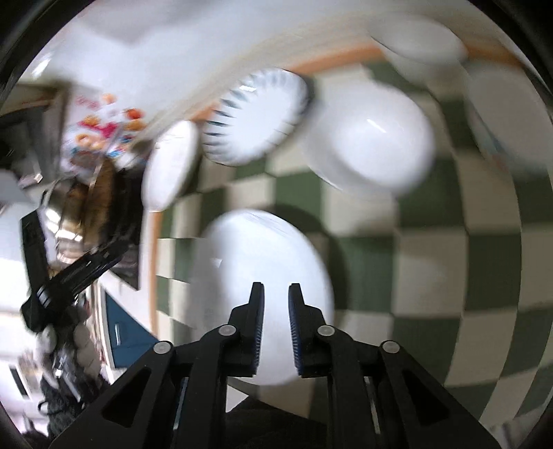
Point to a white bowl, then give the depth in meters. 373,141, 0.19 m
Is the separation between the surface at 217,173 and the camera under 0.59 m? Yes or no? yes
At what distance from the camera does the white plate at 262,255 appear? Use meters. Digits only. 0.23
I'm trying to tell which is farther from the camera, the surface at 356,206 or the surface at 358,410. surface at 356,206
